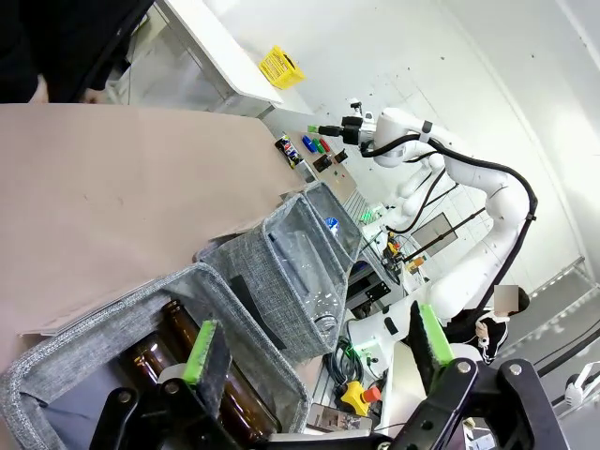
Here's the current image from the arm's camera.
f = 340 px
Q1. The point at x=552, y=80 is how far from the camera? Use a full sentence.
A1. Measured from the camera, the point at x=552, y=80 is 222.4 cm away.

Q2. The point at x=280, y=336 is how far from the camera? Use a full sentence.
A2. Measured from the camera, the point at x=280, y=336 is 46.7 cm away.

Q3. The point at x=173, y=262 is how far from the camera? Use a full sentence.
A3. Measured from the camera, the point at x=173, y=262 is 44.5 cm away.

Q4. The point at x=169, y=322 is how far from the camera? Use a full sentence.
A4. Measured from the camera, the point at x=169, y=322 is 35.9 cm away.

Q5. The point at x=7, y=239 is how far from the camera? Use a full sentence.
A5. Measured from the camera, the point at x=7, y=239 is 24.6 cm away.

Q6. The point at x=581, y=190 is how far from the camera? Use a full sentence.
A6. Measured from the camera, the point at x=581, y=190 is 243.6 cm away.

